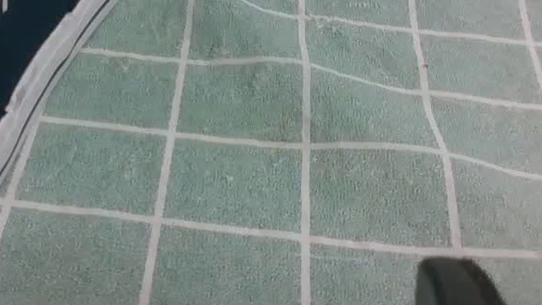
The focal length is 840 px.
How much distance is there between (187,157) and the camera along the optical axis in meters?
0.30

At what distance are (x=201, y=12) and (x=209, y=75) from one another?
40 millimetres

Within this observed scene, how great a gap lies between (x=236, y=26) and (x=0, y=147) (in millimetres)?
128

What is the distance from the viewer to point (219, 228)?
277mm

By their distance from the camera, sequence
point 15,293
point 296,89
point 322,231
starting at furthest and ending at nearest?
1. point 296,89
2. point 322,231
3. point 15,293

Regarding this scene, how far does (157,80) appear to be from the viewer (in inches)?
12.65

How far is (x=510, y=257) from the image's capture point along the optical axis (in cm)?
28.6

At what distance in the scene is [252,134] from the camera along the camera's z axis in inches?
12.17

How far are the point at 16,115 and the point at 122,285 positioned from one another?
65 millimetres

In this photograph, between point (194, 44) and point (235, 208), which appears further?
point (194, 44)

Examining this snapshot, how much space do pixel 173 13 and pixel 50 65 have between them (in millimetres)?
76

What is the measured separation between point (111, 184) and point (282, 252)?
6.2 cm

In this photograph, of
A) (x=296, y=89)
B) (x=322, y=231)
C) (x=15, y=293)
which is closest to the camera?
(x=15, y=293)

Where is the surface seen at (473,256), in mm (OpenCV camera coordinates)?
(66, 34, 284)

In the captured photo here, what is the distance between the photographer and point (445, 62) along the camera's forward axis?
354 mm

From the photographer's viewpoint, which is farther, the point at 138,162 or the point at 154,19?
the point at 154,19

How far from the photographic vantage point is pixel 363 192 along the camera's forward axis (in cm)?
29.7

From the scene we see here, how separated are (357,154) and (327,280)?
0.190ft

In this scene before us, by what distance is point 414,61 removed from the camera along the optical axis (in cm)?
35.2

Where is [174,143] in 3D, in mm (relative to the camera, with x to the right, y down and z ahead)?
(-35, -3, 300)

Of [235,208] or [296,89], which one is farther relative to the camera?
[296,89]

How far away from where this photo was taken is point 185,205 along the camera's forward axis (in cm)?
28.1

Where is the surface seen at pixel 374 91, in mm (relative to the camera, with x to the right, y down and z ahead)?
(40, -24, 335)
